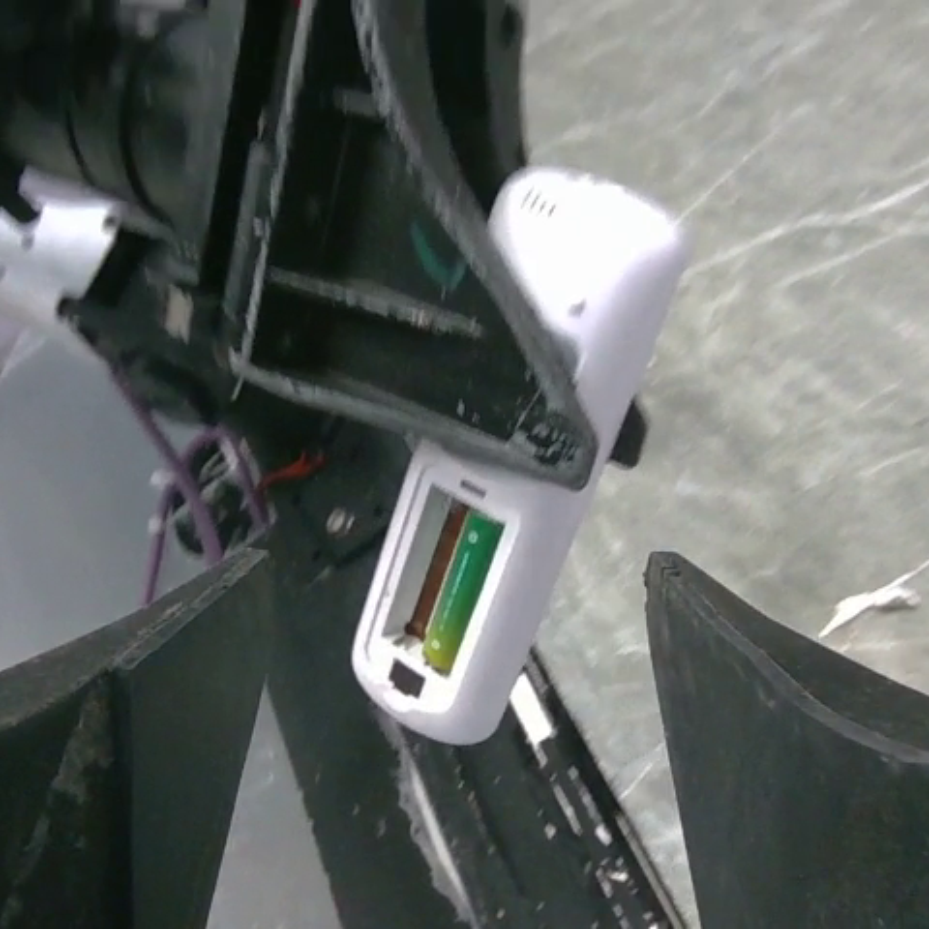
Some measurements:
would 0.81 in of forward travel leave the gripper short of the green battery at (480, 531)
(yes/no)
yes
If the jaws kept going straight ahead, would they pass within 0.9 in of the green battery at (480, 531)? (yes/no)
no
